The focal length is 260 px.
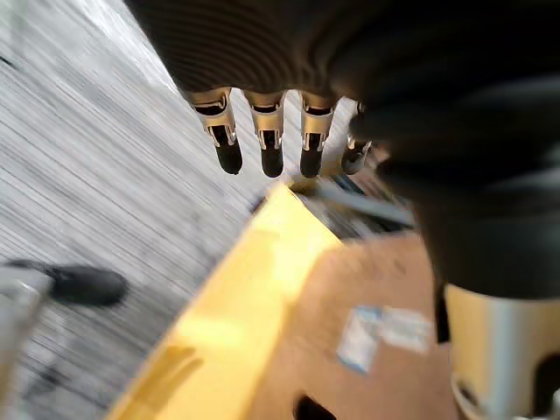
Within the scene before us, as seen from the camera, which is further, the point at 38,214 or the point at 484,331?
the point at 38,214

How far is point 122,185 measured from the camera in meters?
0.519

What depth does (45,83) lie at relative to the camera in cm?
48.2

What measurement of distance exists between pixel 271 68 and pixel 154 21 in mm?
27

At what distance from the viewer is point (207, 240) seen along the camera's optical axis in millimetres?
582

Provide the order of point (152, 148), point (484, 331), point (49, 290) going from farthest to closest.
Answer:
point (152, 148) > point (49, 290) > point (484, 331)

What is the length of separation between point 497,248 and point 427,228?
0.015 metres

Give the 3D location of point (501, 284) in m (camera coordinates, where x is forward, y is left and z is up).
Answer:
(0.066, -0.053, -0.017)

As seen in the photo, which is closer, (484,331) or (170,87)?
(484,331)

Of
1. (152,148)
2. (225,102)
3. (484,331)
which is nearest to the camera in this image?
(484,331)

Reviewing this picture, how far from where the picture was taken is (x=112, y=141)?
20.48 inches

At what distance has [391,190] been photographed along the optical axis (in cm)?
7.0

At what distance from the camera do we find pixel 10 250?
0.430 metres

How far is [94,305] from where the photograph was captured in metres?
0.475

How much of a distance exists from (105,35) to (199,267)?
511 millimetres

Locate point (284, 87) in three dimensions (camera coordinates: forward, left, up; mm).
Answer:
(75, 1, 37)

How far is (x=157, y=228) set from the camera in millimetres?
540

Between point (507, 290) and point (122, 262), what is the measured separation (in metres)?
0.579

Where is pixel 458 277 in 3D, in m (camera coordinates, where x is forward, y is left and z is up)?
(0.072, -0.046, -0.016)

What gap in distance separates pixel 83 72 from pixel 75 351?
51.8 cm

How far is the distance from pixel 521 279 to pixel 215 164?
610 mm

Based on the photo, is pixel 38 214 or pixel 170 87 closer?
pixel 38 214

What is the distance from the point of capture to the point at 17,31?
468mm
